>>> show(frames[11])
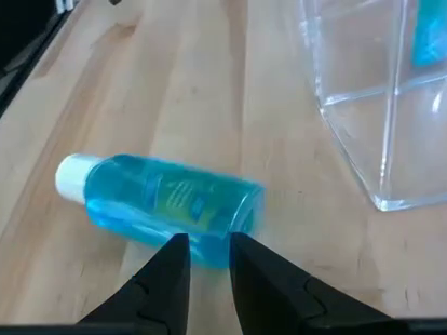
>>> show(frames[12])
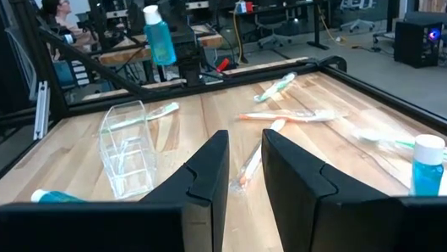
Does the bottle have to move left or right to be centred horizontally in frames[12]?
left
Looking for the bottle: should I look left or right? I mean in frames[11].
left
